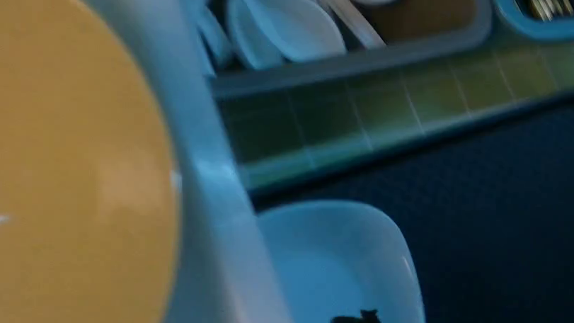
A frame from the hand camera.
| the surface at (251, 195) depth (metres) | 0.395 |
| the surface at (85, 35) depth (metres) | 0.234 |
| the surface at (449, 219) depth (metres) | 0.436 |
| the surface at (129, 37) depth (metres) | 0.263 |
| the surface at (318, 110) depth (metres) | 0.439 |
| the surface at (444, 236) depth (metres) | 0.430 |
